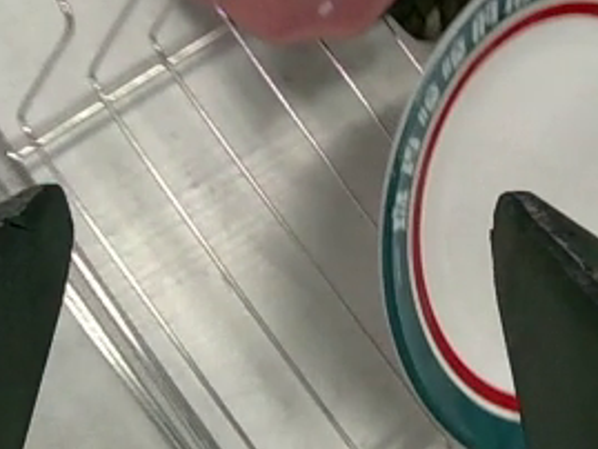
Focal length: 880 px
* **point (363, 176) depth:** 38.1 centimeters
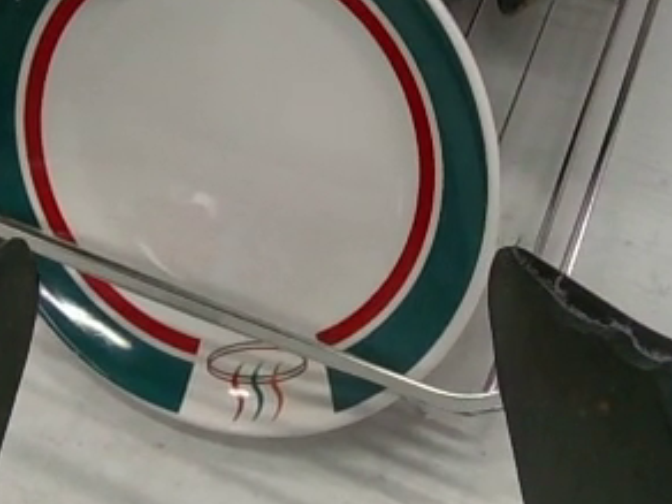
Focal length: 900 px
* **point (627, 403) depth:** 9.1 centimeters
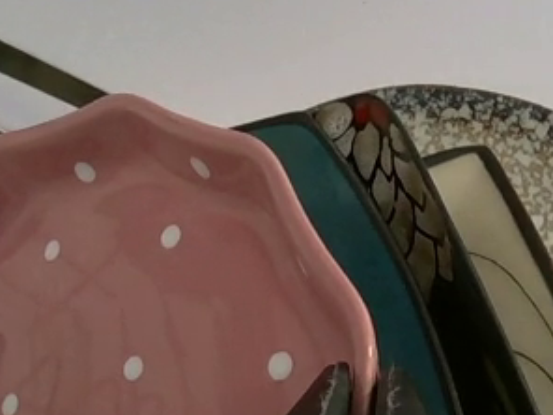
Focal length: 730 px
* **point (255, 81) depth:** 44.3 centimeters
